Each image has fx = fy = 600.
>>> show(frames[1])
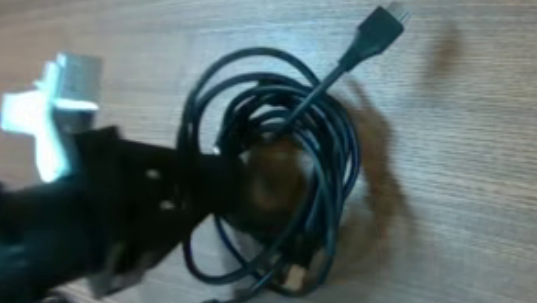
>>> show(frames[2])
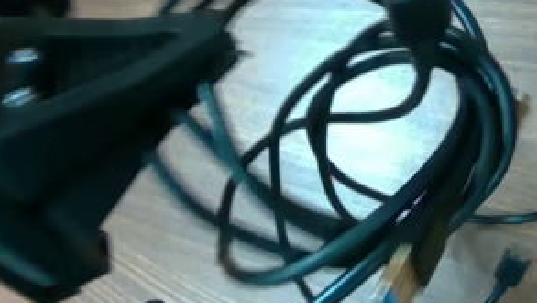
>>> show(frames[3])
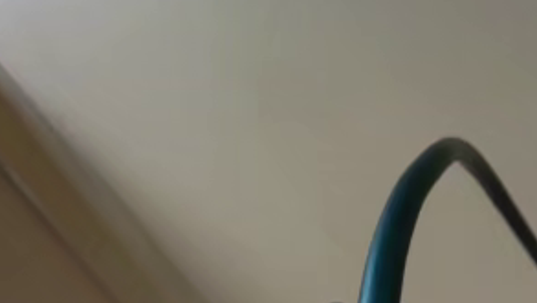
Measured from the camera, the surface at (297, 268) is 83.1 centimeters away.
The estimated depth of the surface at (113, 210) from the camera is 101.7 centimeters.
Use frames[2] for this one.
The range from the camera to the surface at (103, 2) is 67.8 centimeters.
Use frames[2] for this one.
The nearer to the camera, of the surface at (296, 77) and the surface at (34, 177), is the surface at (34, 177).
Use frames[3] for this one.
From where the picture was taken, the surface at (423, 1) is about 45.3 centimeters away.
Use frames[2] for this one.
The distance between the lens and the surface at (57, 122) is 17.6 centimeters.
